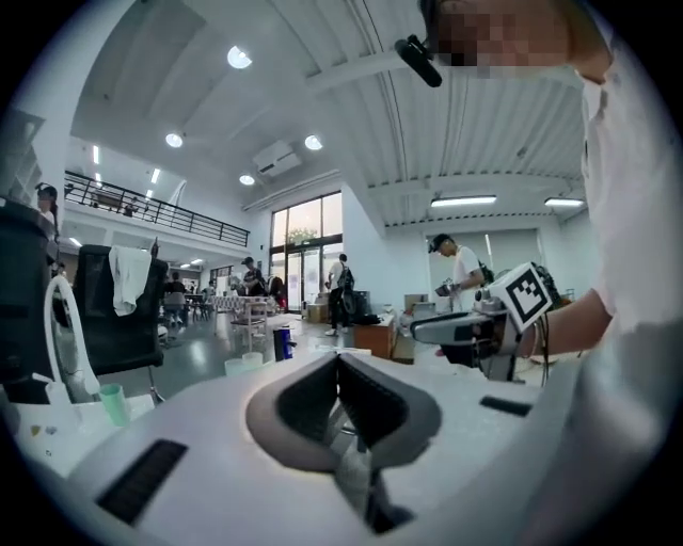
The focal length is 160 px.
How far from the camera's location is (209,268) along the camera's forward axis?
18.538 ft

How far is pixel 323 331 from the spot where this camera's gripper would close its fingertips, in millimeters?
3406

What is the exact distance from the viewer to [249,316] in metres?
1.846

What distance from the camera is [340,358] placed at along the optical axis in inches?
3.77

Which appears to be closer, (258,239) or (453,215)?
(453,215)

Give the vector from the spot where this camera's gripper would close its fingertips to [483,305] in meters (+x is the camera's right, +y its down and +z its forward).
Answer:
(0.196, -0.006, 0.071)

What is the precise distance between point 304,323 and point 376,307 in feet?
6.354

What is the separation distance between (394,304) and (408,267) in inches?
41.76

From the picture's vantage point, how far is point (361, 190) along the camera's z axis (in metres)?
2.365

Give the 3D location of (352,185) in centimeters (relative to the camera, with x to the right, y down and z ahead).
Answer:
(19.1, -128.5, 219.0)

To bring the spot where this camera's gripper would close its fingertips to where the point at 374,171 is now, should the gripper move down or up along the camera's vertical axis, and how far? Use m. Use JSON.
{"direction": "up", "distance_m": 1.611}

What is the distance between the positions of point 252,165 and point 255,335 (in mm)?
5618

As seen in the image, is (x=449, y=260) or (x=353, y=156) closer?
(x=353, y=156)

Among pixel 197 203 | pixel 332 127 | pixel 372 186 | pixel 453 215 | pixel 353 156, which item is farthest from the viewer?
pixel 197 203

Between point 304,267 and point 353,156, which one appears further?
point 304,267

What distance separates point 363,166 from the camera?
2.113m

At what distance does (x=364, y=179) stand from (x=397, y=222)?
209.8 centimetres

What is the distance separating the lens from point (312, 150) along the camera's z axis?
443.7cm

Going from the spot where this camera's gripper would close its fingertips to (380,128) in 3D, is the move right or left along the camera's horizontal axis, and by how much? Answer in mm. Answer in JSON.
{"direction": "right", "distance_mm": 456}

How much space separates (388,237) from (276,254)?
422.0cm

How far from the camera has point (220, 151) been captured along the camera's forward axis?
3.844 metres

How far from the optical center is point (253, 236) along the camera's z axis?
248.86 inches

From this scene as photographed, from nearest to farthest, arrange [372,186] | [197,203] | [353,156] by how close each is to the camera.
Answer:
[353,156] → [372,186] → [197,203]

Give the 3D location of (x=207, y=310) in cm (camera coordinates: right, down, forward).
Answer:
(-372.9, 109.1, 374.6)

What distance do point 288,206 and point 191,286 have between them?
5166 mm

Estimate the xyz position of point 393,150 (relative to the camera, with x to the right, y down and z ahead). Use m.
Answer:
(0.709, -1.613, 1.780)

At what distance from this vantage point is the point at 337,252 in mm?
5194
